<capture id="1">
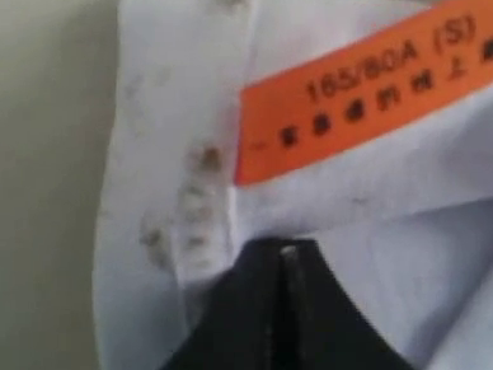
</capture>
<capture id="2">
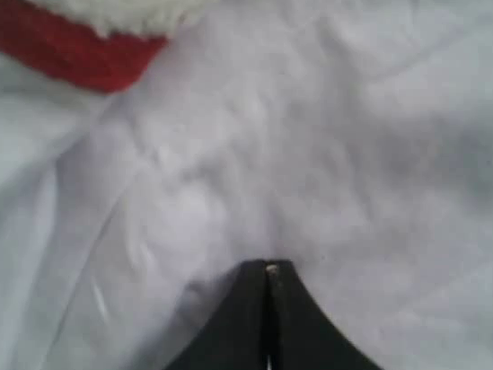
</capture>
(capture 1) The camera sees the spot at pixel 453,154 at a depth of 12.5 centimeters.
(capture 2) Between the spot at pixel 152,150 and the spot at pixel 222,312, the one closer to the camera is the spot at pixel 222,312.
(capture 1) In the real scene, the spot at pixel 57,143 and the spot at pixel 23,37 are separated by 2.1 centimeters, point to point.
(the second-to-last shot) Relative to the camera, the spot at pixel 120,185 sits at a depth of 11.7 centimeters.
